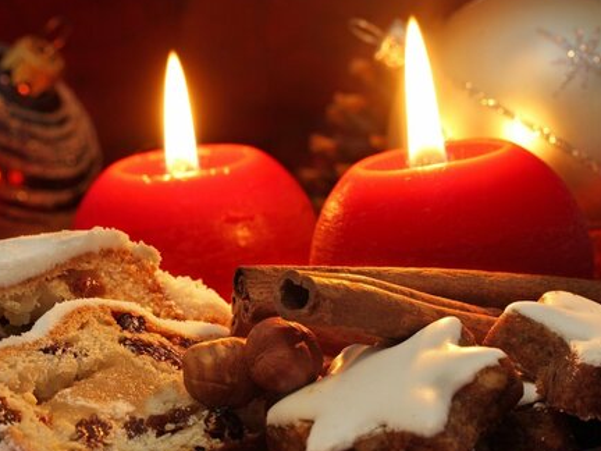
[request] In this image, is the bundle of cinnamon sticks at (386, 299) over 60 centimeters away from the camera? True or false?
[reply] false
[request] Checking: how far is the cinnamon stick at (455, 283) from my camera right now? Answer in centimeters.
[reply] 41.2
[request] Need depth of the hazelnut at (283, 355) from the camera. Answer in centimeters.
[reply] 37.7
